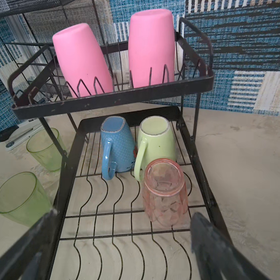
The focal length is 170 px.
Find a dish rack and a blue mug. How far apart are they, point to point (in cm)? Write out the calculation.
Dish rack: pixel (113, 104), depth ≈ 21.7 cm
Blue mug: pixel (118, 147), depth ≈ 36.4 cm
Offset in the image plane ≈ 6.6 cm
Depth offset = 36.4 - 21.7 = 14.7 cm
Total distance = √(offset in the image plane² + depth offset²) = √(6.6² + 14.7²) = 16.1 cm
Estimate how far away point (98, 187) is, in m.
0.392
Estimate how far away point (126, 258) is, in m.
0.291
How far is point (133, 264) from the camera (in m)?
0.283
